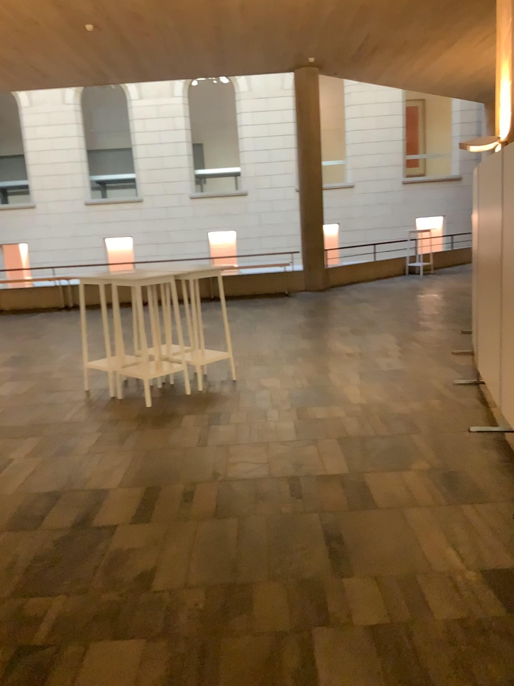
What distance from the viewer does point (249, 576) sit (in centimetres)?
254

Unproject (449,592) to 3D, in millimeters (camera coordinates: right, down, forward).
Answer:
(797, 1055, 2350)

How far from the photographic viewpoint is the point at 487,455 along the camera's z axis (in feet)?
11.8

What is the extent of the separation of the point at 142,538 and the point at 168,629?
0.72 m

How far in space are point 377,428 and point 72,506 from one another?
2180mm

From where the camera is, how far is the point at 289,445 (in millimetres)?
4023

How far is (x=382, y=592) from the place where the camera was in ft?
7.79

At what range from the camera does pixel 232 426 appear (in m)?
4.46

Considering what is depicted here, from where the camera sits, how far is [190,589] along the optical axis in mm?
2471

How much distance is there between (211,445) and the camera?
410 cm

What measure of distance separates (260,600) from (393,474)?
1379 millimetres

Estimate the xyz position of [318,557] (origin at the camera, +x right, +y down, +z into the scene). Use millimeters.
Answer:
(291, 1028, 2650)

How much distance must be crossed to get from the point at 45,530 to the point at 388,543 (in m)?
1.78

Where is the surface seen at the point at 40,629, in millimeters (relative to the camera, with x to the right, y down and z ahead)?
(-861, 1173, 2281)

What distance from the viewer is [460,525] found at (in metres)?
2.85

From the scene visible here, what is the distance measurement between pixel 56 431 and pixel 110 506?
1511 millimetres

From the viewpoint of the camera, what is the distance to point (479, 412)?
14.2 ft
